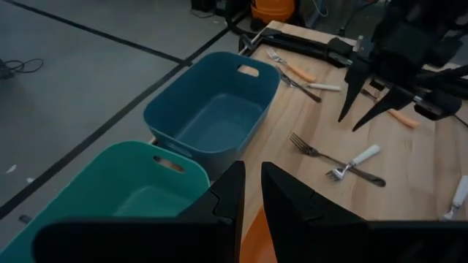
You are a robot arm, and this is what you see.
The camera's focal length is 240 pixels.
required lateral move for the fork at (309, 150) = Right.
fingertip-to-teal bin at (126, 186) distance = 0.378 m.
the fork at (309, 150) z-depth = 0.514 m.
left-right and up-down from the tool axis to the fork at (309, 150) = 0.149 m to the right, 0.154 m down.
